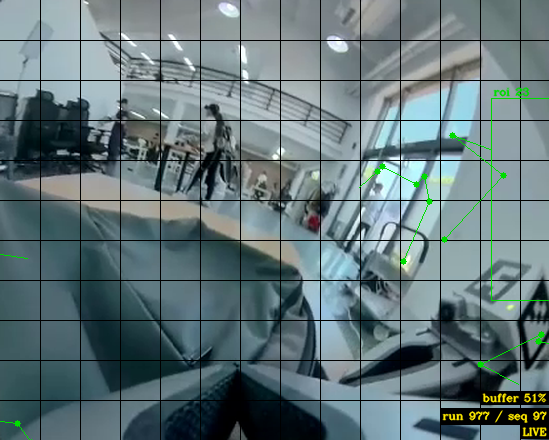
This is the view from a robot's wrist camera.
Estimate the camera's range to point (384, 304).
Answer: 1.78 meters
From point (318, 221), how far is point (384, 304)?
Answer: 4.06 meters
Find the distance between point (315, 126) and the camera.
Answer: 6.11 meters
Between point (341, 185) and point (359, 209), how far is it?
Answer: 1.00 meters
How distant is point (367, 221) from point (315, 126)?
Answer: 3.41 meters
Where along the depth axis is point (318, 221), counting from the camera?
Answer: 5.77 meters
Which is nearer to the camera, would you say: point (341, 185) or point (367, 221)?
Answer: point (367, 221)
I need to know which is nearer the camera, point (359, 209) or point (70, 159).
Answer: point (70, 159)
